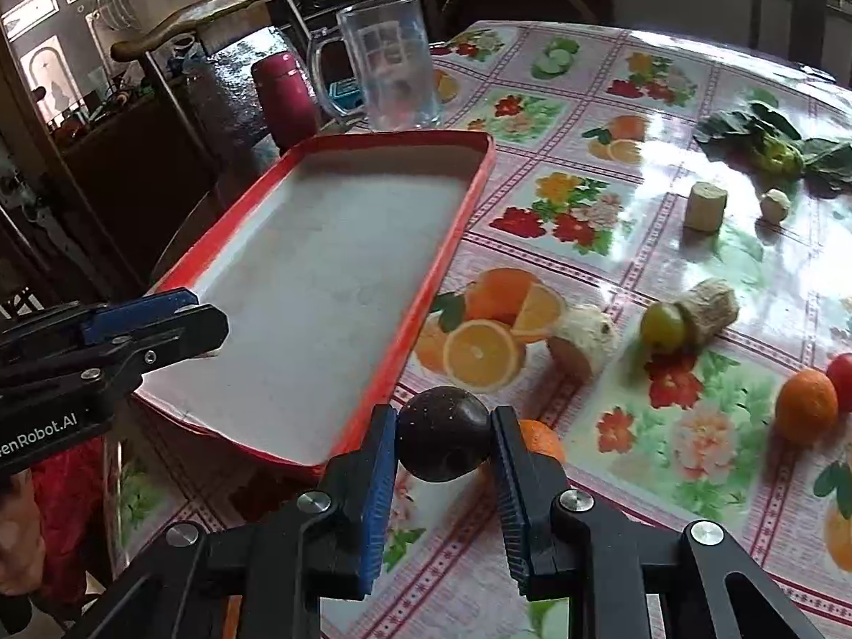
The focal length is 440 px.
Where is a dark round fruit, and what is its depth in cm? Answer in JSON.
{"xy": [445, 431], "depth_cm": 11.6}
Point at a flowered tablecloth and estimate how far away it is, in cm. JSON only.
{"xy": [644, 456], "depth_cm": 18.2}
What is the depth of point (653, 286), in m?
0.250
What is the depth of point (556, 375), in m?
0.223
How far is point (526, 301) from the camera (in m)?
0.262
